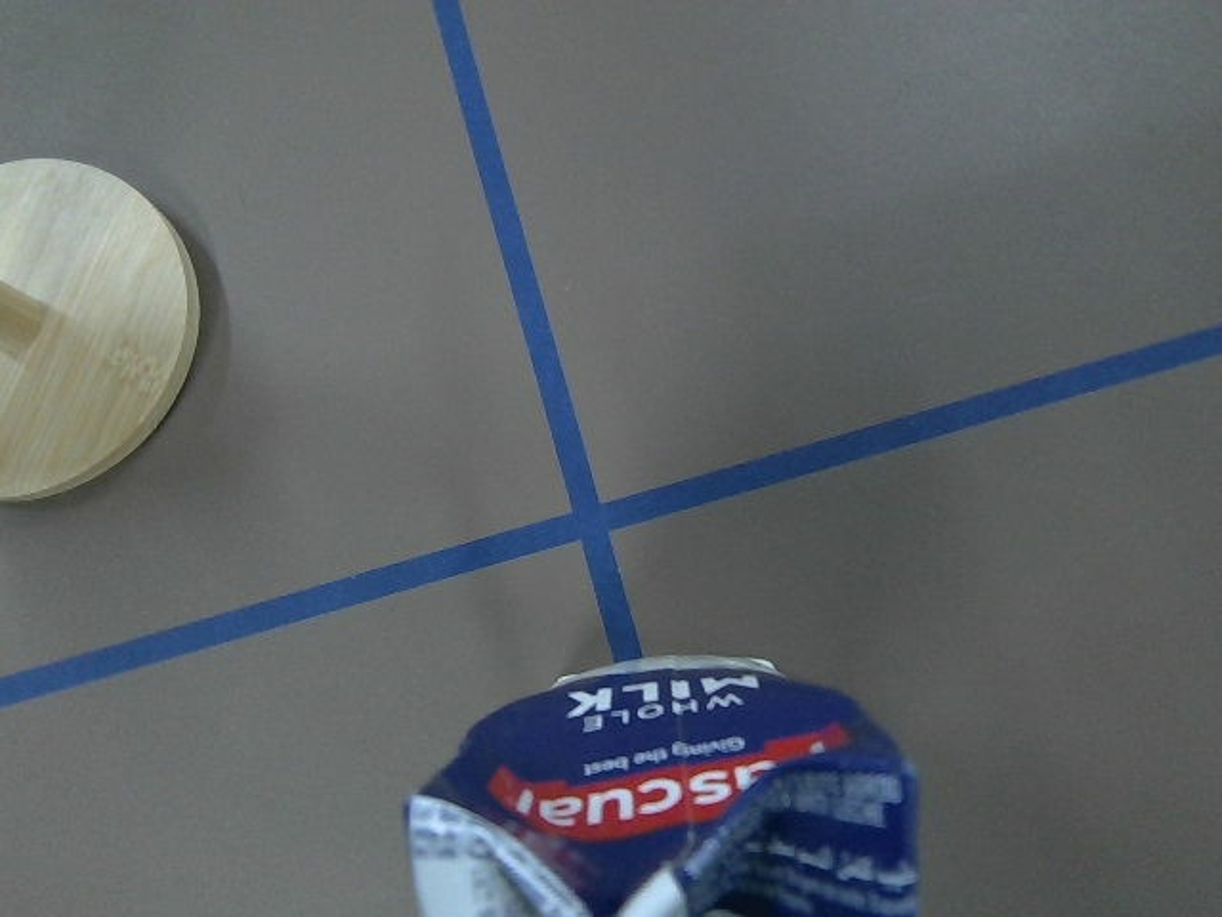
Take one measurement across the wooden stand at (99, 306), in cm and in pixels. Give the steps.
True span: about 11.2 cm
Opposite edges: (99, 170), (99, 472)
Span in pixels = 472 - 170 = 302 px
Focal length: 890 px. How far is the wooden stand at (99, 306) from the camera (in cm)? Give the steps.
Depth = focal length * true span / span in pixels = 890 * 11.2 / 302 = 33.0 cm
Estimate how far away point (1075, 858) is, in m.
0.281
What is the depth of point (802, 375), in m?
0.312
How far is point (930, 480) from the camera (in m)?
0.303
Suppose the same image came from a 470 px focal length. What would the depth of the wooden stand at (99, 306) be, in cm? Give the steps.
Depth = focal length * true span / span in pixels = 470 * 11.2 / 302 = 17.4 cm
